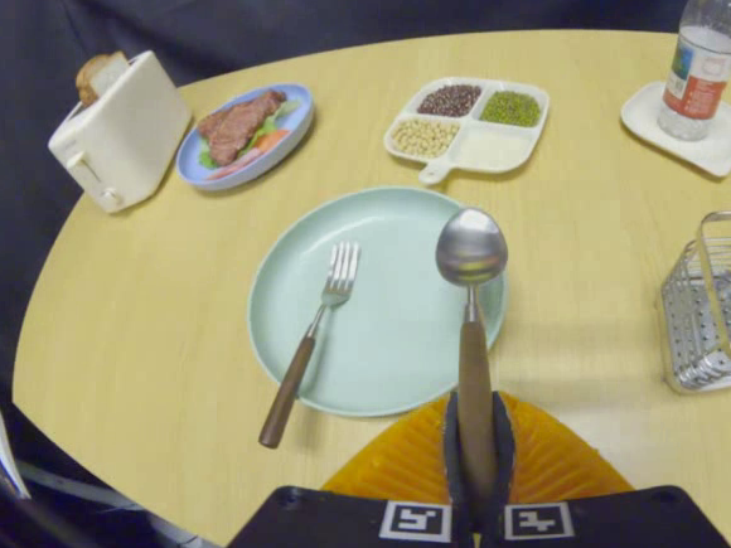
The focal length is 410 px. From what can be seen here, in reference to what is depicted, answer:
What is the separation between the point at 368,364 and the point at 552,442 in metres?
0.205

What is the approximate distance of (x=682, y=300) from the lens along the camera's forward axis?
0.652 ft

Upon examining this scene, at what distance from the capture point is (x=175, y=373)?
14.01 inches

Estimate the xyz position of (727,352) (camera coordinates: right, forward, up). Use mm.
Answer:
(156, 126, -50)

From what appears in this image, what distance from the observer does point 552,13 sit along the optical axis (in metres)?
0.520

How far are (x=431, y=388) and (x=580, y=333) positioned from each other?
11.3cm

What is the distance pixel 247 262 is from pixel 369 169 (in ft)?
0.551

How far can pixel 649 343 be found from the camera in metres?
0.228

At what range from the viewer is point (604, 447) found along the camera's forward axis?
0.207 meters

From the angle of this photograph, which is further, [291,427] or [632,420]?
[291,427]

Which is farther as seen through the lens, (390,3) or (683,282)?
(390,3)

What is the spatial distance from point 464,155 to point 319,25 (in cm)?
53.4

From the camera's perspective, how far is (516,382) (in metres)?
0.256

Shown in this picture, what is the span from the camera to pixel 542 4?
510mm

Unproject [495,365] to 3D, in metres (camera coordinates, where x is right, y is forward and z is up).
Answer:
(0.086, 0.268, -0.076)

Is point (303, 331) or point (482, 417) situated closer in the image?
point (482, 417)

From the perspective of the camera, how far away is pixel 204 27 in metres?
0.653

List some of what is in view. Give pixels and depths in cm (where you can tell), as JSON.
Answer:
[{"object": "white coaster", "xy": [721, 145], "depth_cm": 26.7}, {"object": "pale green plate", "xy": [391, 362], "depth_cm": 29.0}, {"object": "worktop", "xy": [594, 350], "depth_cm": 24.3}, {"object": "spoon", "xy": [471, 286]}]
